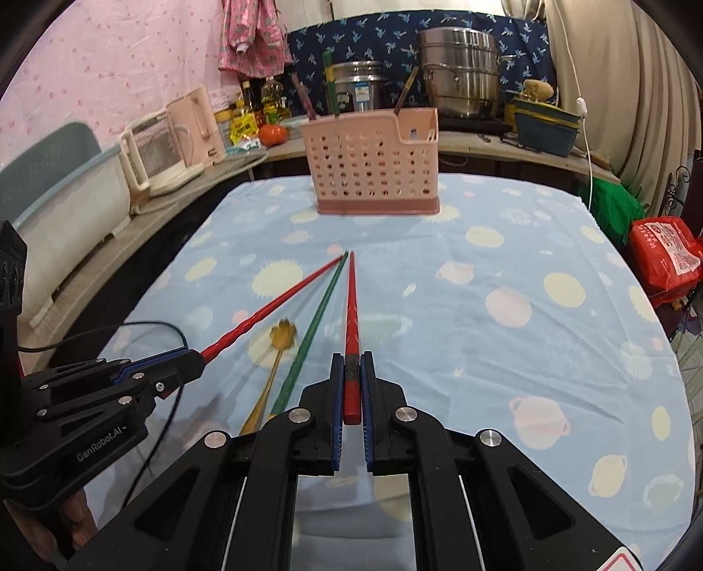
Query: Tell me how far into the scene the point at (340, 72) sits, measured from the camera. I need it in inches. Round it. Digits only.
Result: 28
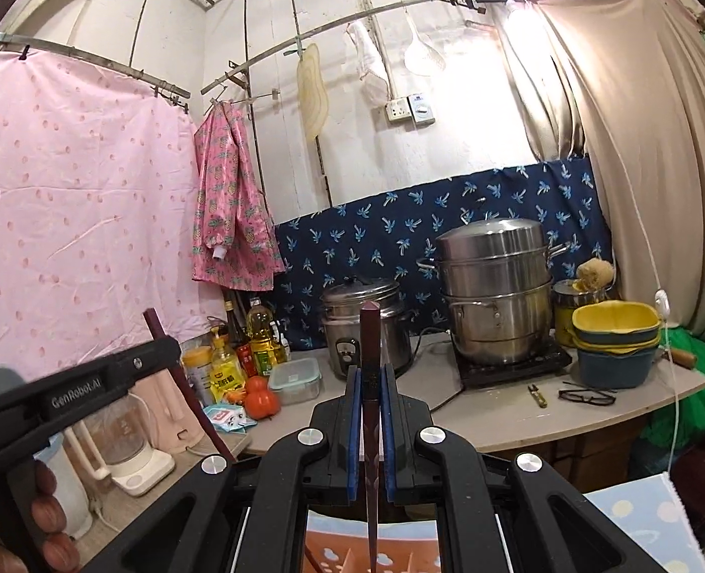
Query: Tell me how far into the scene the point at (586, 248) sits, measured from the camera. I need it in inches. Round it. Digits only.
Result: 30
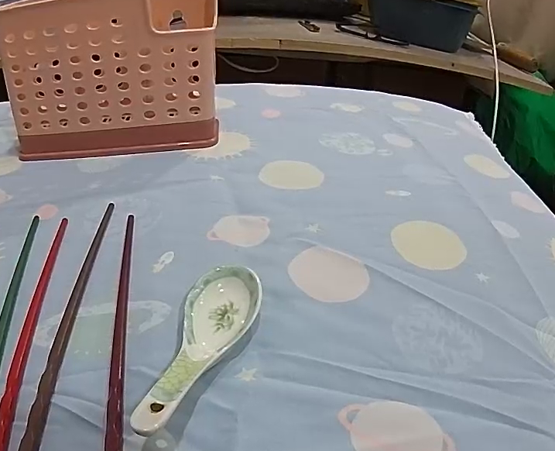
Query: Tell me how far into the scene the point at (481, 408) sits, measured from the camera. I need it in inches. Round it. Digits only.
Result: 8
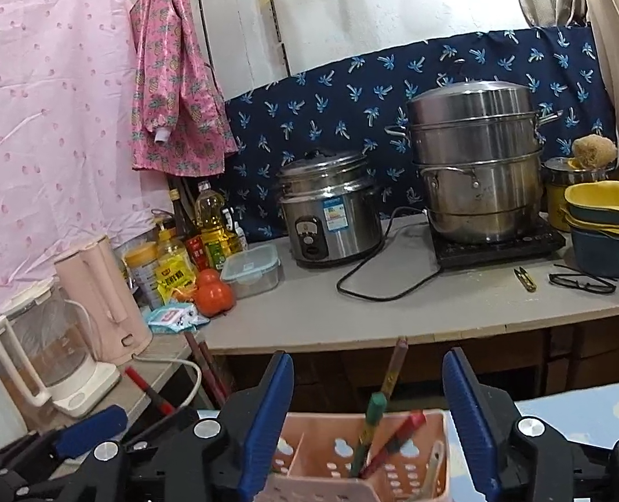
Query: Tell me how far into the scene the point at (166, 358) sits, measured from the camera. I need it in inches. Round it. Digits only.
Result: 24
